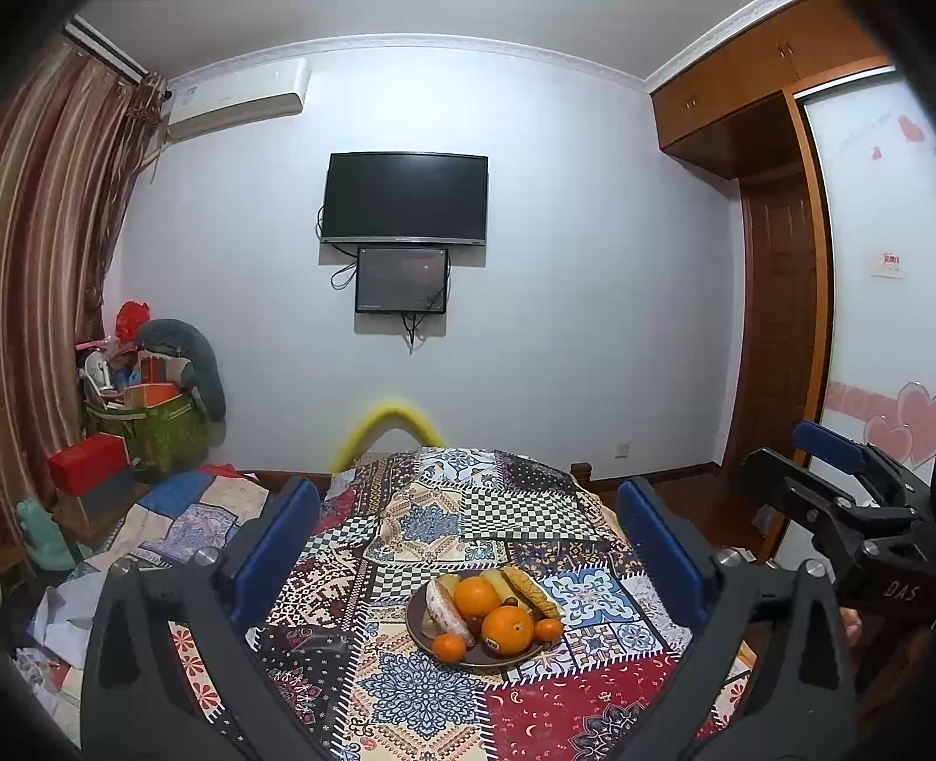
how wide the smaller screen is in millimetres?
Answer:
~398mm.
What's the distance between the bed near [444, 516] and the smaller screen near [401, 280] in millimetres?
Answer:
~1069mm.
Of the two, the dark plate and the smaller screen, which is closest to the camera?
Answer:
The dark plate.
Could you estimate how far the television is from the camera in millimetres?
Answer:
~1403mm.
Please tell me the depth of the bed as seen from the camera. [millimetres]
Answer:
~693mm.
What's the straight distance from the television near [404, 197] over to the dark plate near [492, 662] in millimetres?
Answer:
~1578mm.
